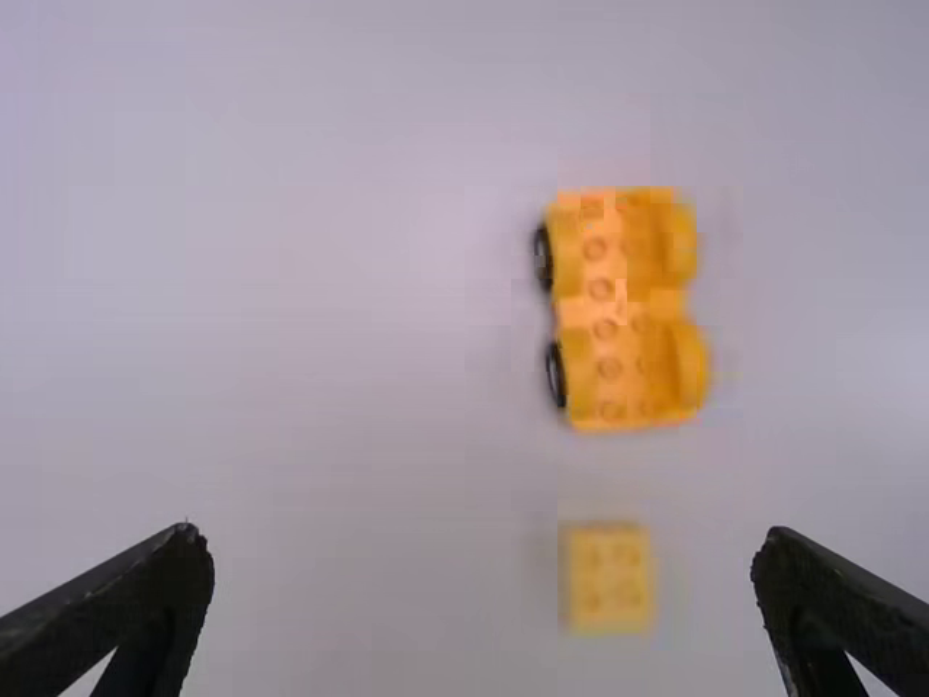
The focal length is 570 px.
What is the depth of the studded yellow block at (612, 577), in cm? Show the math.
True size ≈ 3.6 cm
Edge pixels: (562, 577), (653, 577)
Size in the image = 653 - 562 = 91 px
Distance = focal length · true size / size in the image = 570 · 3.6 / 91 = 22.5 cm
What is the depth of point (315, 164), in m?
0.24
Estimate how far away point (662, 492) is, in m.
0.24
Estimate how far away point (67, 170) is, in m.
0.24
